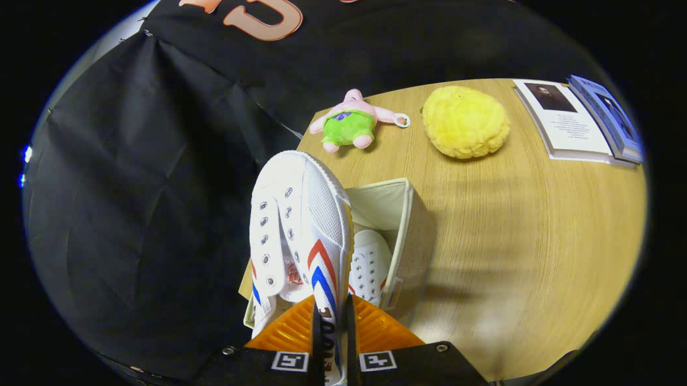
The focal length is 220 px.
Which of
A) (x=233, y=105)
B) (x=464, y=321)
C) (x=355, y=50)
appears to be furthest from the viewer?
(x=233, y=105)

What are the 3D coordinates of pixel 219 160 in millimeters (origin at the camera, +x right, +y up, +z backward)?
(-581, 187, -892)

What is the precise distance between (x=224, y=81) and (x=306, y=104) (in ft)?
1.491

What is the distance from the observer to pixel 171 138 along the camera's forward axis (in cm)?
68.8

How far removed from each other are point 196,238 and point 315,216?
3.052ft

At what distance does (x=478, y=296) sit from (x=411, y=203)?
0.695ft

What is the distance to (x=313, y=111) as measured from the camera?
995 mm

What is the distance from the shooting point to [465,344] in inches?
7.98

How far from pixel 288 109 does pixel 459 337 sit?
117.1 centimetres

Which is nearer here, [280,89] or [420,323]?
[420,323]

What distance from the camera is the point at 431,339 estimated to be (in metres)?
0.241

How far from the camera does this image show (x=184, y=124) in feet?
2.396

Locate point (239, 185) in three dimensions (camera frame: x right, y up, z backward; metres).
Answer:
(-0.514, 0.050, -0.982)

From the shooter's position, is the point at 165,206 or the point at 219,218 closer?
the point at 165,206

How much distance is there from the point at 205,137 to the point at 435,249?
3.348 ft

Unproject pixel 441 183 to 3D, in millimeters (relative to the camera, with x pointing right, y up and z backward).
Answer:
(188, 24, -384)

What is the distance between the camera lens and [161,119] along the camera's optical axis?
0.634 metres

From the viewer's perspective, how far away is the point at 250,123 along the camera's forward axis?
981 millimetres

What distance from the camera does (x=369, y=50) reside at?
564mm

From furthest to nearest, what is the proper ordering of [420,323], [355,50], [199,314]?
[199,314]
[355,50]
[420,323]

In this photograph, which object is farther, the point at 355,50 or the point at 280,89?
the point at 280,89

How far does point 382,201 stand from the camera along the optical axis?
274mm

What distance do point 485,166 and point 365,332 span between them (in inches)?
15.23
